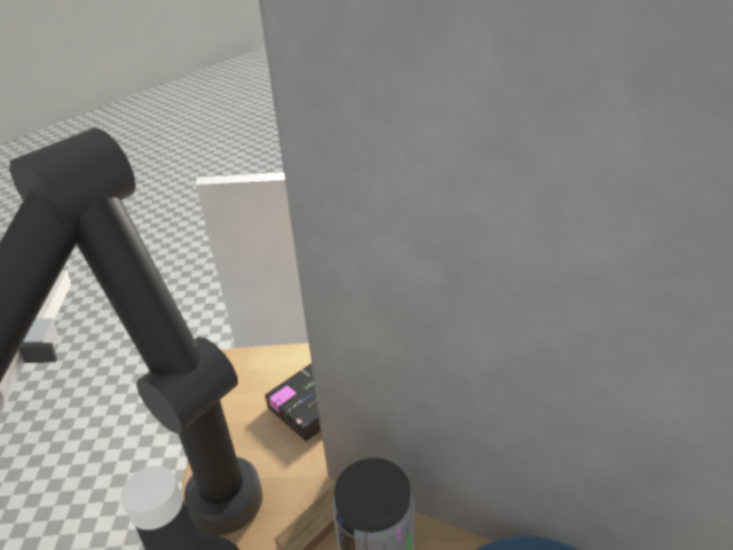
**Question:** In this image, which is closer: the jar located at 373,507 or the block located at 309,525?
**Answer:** the jar

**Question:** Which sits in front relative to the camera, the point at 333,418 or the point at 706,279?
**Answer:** the point at 706,279

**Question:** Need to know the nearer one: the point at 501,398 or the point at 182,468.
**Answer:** the point at 501,398

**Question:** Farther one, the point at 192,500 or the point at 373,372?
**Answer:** the point at 192,500

